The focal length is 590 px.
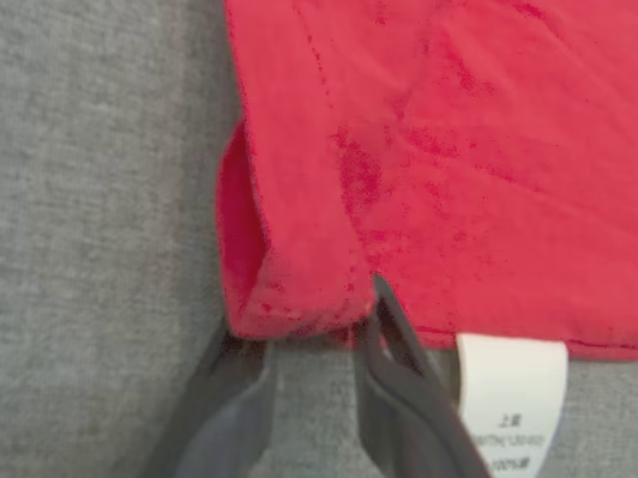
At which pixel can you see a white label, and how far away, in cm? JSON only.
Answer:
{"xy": [510, 397], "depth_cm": 11.4}

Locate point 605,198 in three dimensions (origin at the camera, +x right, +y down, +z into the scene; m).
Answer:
(0.066, -0.009, 0.139)

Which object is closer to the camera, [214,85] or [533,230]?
[214,85]

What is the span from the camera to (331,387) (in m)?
0.10

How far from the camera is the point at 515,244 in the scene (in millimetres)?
121

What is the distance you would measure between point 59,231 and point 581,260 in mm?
106

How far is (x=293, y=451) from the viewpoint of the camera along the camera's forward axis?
0.09 metres

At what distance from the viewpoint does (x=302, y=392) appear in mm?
93

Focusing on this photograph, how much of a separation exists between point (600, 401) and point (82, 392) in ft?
0.35

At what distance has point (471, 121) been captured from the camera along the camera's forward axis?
0.402 feet

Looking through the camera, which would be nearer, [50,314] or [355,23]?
[50,314]

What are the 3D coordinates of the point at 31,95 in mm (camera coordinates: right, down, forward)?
(-40, -20, 81)

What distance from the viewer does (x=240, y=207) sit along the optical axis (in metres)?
0.09

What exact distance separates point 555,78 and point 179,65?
9.1cm

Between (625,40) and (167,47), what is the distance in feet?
0.42

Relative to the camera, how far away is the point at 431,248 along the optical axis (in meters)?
0.11

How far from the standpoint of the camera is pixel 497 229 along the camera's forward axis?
0.12 meters

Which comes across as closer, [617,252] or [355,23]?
[355,23]
